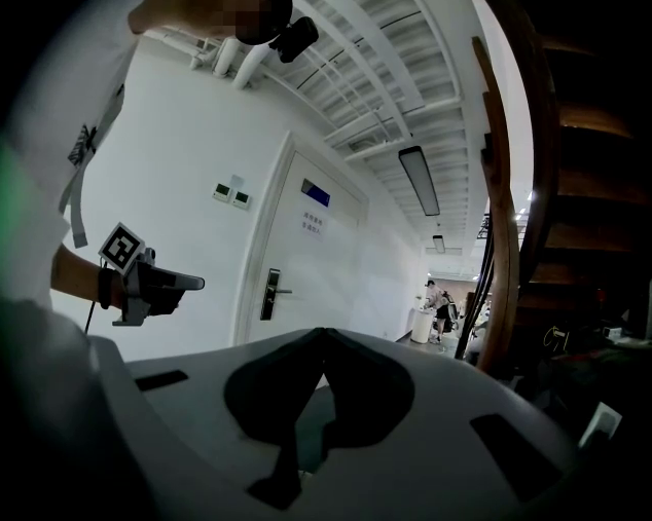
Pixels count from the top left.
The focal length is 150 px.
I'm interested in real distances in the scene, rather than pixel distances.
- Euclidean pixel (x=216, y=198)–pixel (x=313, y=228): 667 millimetres
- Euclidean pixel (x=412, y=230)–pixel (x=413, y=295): 1491 millimetres
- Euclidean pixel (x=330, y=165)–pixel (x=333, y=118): 480 millimetres
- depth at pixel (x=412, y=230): 2946 millimetres
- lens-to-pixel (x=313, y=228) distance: 1132 millimetres
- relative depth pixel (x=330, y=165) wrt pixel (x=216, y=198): 511 millimetres
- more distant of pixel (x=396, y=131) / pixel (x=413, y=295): pixel (x=413, y=295)
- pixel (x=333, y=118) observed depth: 1073 millimetres
